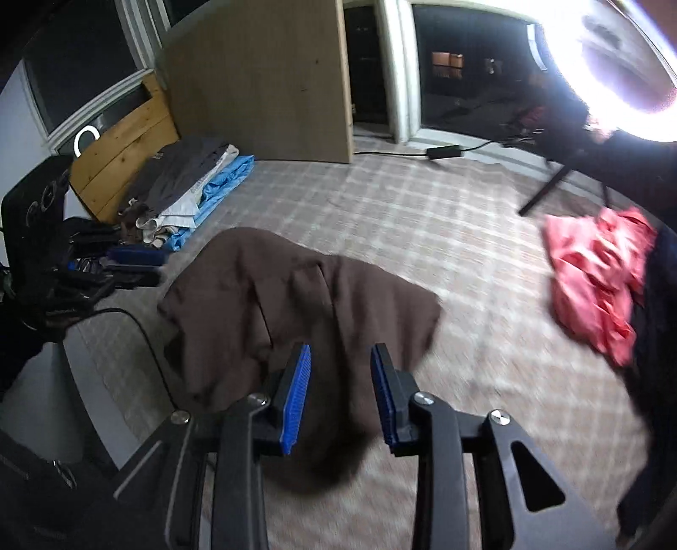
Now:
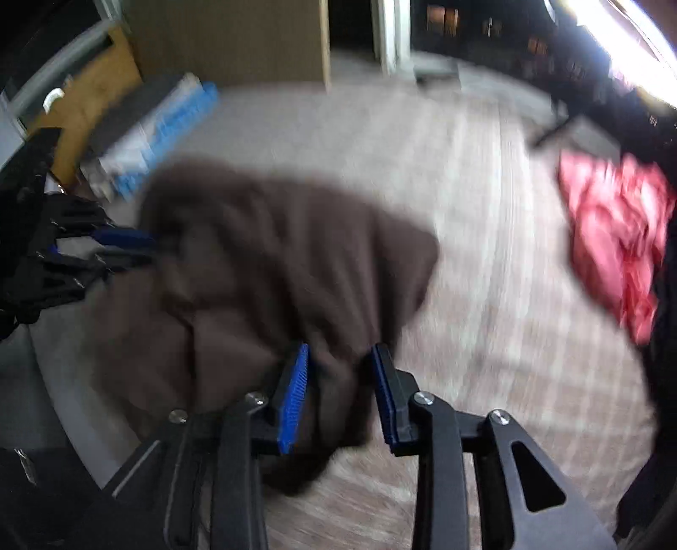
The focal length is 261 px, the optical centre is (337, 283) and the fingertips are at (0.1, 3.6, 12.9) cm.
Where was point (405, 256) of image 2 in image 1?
[414, 308]
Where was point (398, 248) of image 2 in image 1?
[409, 302]
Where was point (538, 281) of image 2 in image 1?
[522, 324]
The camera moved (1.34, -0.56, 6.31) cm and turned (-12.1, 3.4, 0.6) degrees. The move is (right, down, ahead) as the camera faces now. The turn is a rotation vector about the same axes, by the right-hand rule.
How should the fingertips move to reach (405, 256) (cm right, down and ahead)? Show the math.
In image 1: (414, 308)
Lens distortion: small
Without the rotation = (414, 308) rotated by (12.1, -3.4, -0.6) degrees = (398, 252)
Shift in x = 398 - 405 = -7 px, too small to triangulate
Depth ≈ 13.2 cm
Right of the camera = (x - centre x) * depth / focal length = (405 - 337) * 13.2 / 261 = 3.4 cm
Down from the camera = (y - centre y) * depth / focal length = (256 - 283) * 13.2 / 261 = -1.4 cm
Offset = (right, down, depth) - fingertips = (3.4, -1.4, 13.2) - (0.1, 3.6, 12.9) = (3.3, -5.0, 0.3) cm
Would closing now pinch that exact spot? no
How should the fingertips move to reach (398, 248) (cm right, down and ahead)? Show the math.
In image 1: (409, 302)
Lens distortion: small
Without the rotation = (409, 302) rotated by (12.1, -3.4, -0.6) degrees = (393, 246)
Shift in x = 393 - 398 = -5 px, too small to triangulate
Depth ≈ 13.4 cm
Right of the camera = (x - centre x) * depth / focal length = (398 - 337) * 13.4 / 261 = 3.1 cm
Down from the camera = (y - centre y) * depth / focal length = (248 - 283) * 13.4 / 261 = -1.8 cm
Offset = (right, down, depth) - fingertips = (3.1, -1.8, 13.4) - (0.1, 3.6, 12.9) = (3.0, -5.4, 0.5) cm
Would closing now pinch that exact spot? no
